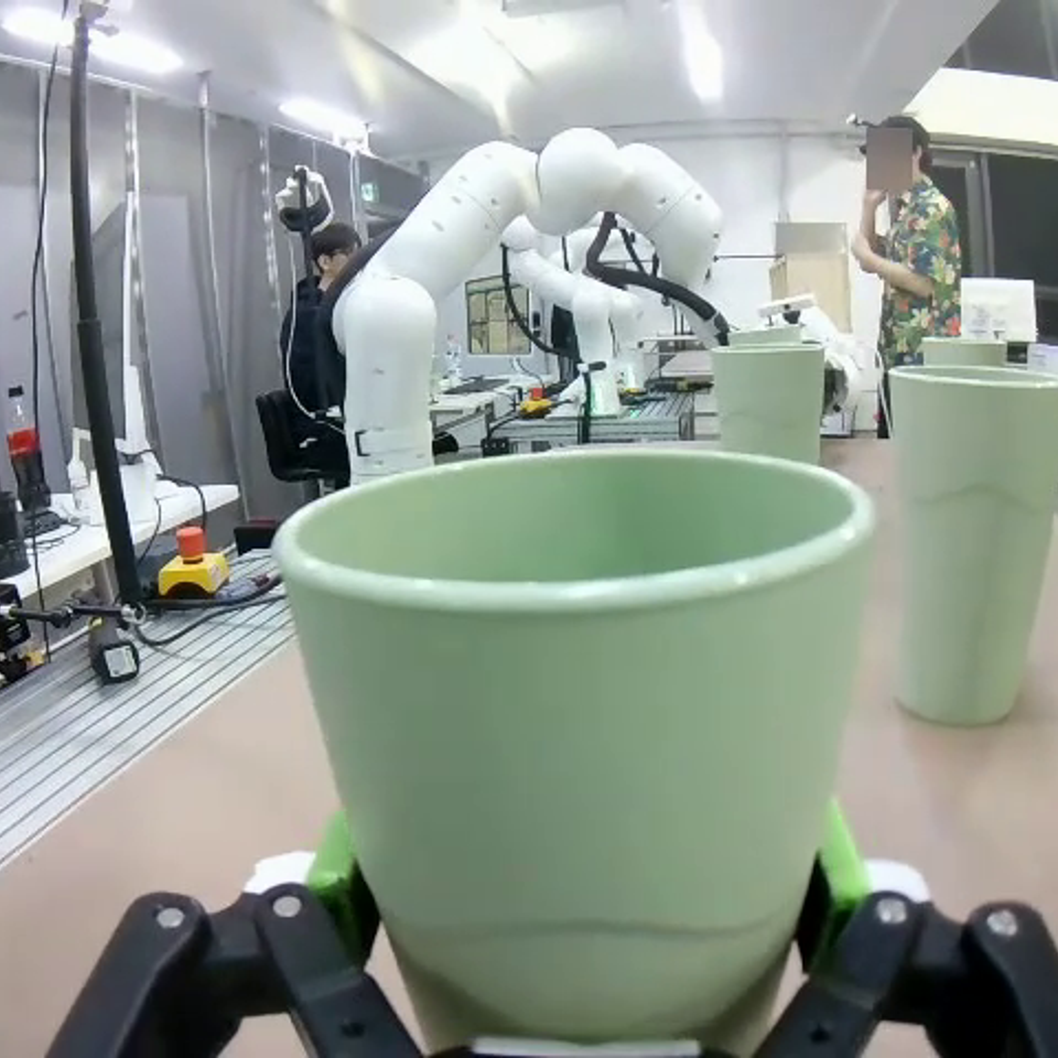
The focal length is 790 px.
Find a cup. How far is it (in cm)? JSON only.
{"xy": [585, 704], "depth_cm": 7.0}
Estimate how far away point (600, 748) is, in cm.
7.2
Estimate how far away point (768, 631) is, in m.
0.072
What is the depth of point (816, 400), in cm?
55.6
